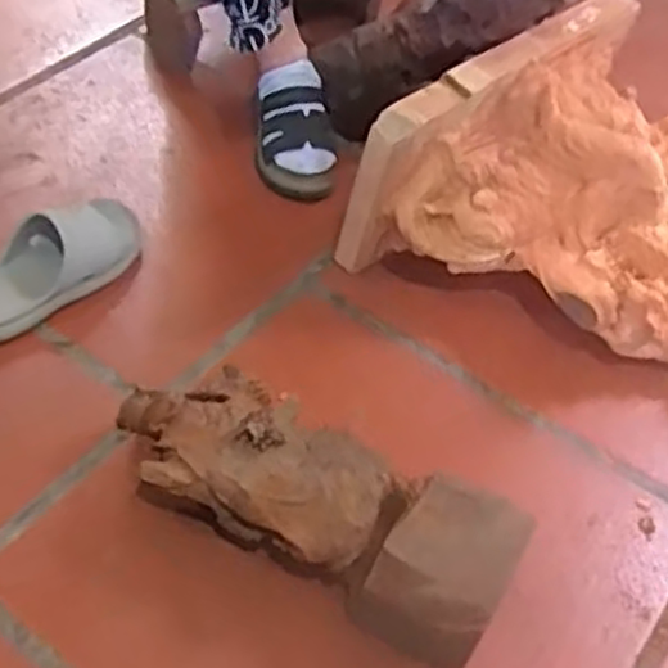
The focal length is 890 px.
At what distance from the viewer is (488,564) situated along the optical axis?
2.340 ft

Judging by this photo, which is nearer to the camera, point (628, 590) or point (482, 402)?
point (628, 590)

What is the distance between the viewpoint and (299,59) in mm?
1170

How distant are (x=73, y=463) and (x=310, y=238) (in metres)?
0.428

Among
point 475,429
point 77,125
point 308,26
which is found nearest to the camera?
point 475,429

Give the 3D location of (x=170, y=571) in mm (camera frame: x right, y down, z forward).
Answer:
(-147, 213, 767)

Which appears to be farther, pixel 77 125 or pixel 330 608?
pixel 77 125

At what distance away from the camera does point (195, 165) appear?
1188mm

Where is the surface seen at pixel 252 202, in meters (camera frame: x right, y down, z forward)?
(-0.108, -0.166, 1.152)

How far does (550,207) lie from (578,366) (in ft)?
0.592

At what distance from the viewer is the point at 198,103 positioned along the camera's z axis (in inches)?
49.00

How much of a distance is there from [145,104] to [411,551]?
0.782 meters

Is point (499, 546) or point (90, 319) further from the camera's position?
point (90, 319)

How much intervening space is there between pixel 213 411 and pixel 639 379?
494 millimetres

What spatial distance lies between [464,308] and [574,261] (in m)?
0.136

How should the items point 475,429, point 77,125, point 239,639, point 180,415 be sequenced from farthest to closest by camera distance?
point 77,125, point 475,429, point 180,415, point 239,639

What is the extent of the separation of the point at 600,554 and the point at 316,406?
1.001ft

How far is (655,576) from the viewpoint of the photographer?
84.0 cm

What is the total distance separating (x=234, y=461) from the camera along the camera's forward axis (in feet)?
2.494

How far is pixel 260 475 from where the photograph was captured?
2.472 feet

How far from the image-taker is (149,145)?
1179 millimetres

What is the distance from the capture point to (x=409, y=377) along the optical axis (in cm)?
93.9

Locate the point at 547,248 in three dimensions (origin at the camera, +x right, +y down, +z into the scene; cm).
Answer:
(22.9, -8.9, 100.7)
